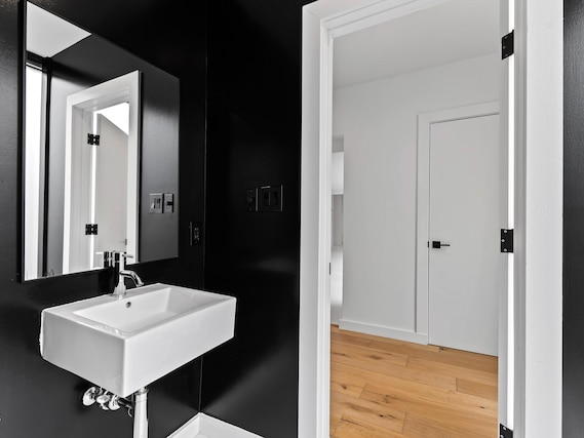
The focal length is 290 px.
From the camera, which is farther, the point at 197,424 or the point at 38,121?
the point at 197,424

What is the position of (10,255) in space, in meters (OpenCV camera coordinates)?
(-0.92, 0.12, 0.97)

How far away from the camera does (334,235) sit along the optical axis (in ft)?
16.8

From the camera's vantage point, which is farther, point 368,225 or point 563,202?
point 368,225

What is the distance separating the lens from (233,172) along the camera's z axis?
159cm

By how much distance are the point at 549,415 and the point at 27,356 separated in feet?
5.75

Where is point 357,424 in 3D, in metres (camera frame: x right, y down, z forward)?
(0.39, 1.20, 1.70)

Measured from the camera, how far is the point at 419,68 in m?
2.71

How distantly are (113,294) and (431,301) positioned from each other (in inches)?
102

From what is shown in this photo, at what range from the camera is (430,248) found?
9.03 feet

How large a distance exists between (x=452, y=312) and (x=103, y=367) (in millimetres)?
2738

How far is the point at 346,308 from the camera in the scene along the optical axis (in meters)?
3.16

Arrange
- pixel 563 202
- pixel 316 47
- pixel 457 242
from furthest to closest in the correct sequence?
pixel 457 242 > pixel 316 47 > pixel 563 202

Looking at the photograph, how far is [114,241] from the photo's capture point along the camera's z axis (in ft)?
4.25

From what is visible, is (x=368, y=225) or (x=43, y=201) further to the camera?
(x=368, y=225)

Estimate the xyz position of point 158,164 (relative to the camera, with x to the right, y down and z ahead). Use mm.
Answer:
(-663, -271, 1459)

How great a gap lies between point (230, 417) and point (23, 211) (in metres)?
1.35

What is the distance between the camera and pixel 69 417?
1.12 m

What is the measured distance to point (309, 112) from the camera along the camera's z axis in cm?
135

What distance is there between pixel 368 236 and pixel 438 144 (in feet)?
3.61

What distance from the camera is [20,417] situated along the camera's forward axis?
38.9 inches

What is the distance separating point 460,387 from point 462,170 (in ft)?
5.81

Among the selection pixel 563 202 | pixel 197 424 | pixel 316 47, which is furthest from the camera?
pixel 197 424
